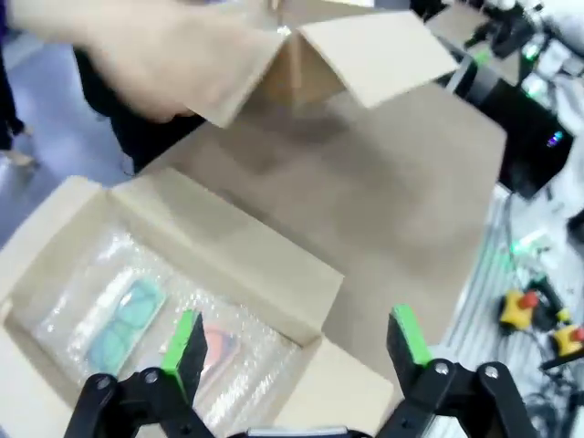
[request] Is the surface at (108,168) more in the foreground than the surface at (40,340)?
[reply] No
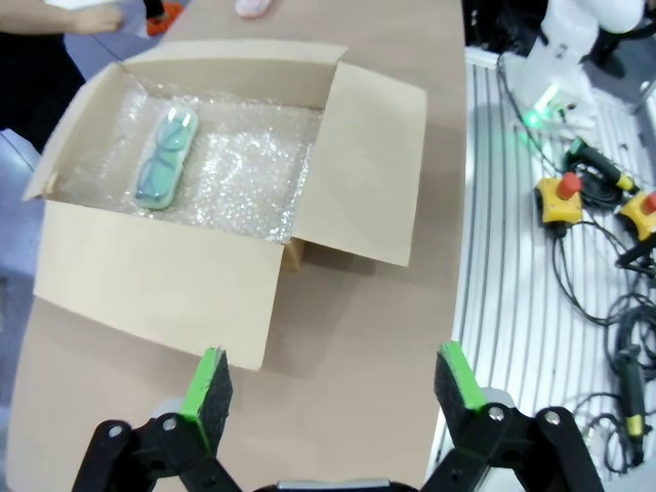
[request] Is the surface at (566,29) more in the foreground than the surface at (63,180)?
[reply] No
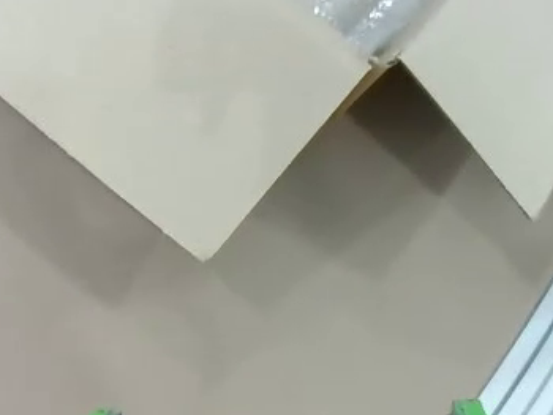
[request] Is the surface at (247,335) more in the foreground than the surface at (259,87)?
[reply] No
